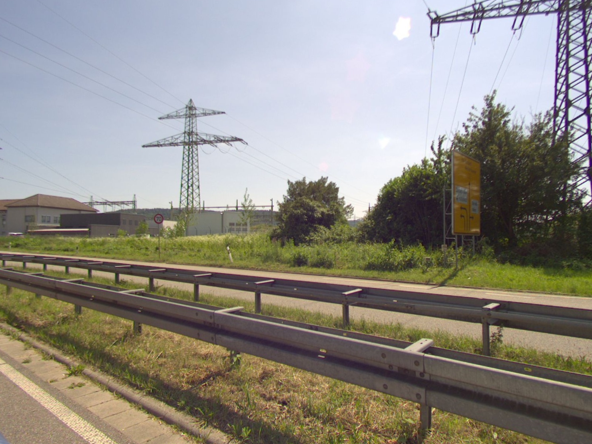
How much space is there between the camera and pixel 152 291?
1008cm

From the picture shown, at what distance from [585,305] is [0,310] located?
508 inches

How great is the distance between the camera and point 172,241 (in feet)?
129

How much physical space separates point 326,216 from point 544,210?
14.7 m

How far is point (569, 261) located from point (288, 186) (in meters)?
23.0

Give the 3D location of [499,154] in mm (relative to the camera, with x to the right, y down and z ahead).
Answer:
(10967, -3555, 21487)

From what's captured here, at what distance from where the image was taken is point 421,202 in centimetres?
2653

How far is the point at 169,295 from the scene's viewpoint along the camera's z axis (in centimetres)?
969

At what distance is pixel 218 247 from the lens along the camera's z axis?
1093 inches

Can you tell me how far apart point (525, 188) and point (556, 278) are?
808cm

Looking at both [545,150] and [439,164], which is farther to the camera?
[439,164]

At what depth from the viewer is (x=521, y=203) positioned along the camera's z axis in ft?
82.9

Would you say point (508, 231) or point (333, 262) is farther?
point (508, 231)

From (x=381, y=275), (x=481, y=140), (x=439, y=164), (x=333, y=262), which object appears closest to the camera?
(x=381, y=275)

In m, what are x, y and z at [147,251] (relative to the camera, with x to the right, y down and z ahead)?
(-13.21, 2.59, 35.45)

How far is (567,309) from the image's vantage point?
9444mm

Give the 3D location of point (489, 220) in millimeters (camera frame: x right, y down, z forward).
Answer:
(11614, -81, 23952)

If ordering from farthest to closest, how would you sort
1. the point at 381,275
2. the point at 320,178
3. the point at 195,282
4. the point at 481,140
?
the point at 320,178 → the point at 481,140 → the point at 381,275 → the point at 195,282

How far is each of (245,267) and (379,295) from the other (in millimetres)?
11867

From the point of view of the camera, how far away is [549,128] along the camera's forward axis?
862 inches

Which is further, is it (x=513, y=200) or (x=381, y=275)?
(x=513, y=200)

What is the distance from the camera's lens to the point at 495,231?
23.7 meters

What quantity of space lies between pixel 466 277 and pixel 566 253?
806 centimetres
